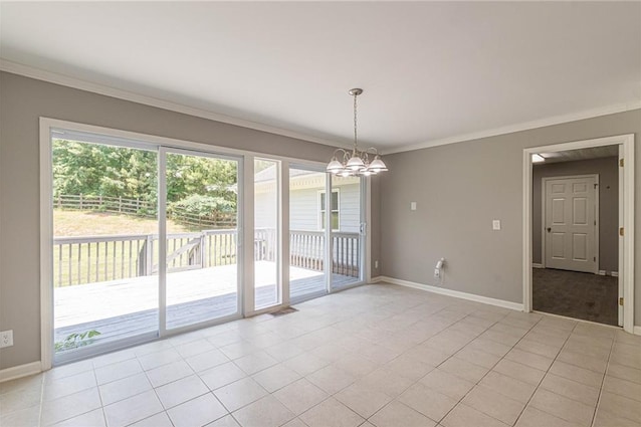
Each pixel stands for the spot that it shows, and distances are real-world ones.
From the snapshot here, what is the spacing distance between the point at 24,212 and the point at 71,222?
0.44 metres

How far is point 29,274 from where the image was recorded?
2519 mm

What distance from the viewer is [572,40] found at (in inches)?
83.5

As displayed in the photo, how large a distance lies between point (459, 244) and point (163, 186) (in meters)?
4.35

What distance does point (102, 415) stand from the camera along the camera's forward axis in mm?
2006

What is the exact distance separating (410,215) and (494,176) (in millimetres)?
1511

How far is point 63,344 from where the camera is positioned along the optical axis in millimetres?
2859

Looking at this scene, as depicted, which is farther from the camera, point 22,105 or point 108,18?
point 22,105

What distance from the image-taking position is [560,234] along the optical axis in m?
6.84

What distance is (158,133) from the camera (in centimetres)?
320

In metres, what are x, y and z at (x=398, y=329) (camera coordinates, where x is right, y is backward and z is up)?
(0.92, -3.47, -1.36)

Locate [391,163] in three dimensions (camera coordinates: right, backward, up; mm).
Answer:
(1377, -5728, 975)

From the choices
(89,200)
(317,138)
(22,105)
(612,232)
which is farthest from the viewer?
(612,232)

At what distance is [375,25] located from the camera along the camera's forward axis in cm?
195

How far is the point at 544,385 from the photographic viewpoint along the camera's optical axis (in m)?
2.33

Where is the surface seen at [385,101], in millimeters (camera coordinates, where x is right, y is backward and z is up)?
(724, -3295, 1245)

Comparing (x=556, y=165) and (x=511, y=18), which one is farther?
(x=556, y=165)

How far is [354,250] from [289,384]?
3.67 m

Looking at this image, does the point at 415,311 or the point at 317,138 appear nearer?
the point at 415,311

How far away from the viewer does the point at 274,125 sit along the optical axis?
4116 millimetres

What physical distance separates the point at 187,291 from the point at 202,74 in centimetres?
261

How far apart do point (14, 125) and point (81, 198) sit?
0.78 m

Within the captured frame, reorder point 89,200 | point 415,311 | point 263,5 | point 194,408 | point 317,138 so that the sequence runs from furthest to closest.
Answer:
point 317,138 > point 415,311 > point 89,200 > point 194,408 > point 263,5
